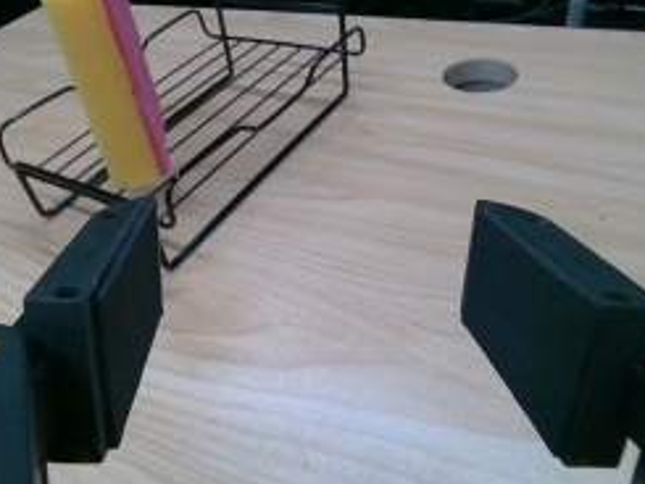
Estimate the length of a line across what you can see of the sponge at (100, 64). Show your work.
Real span ≈ 3.2 cm
Edges: (72, 74), (139, 52)
Span in the image = √((139 − 72)² + (74 − 52)²) = 71 px
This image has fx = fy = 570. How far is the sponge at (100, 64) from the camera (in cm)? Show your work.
Distance from the camera = focal length × real span / span in the image = 570 × 3.2 / 71 = 25.7 cm
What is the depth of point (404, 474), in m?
0.20
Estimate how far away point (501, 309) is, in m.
0.09
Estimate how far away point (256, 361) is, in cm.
24.8
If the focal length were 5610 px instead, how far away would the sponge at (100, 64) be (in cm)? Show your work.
Distance from the camera = focal length × real span / span in the image = 5610 × 3.2 / 71 = 252.8 cm
